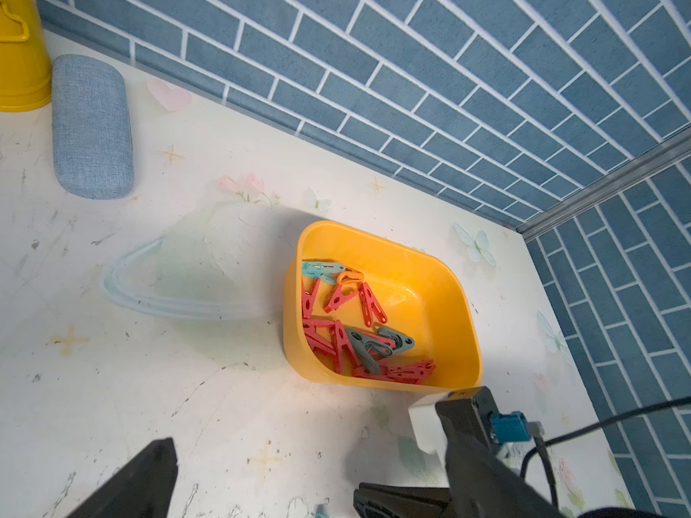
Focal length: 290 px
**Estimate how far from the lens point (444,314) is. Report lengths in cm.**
40.9

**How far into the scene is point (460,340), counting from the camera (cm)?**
38.0

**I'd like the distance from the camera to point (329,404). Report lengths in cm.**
30.0

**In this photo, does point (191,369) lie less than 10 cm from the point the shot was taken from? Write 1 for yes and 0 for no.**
0

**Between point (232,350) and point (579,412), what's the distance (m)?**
0.638

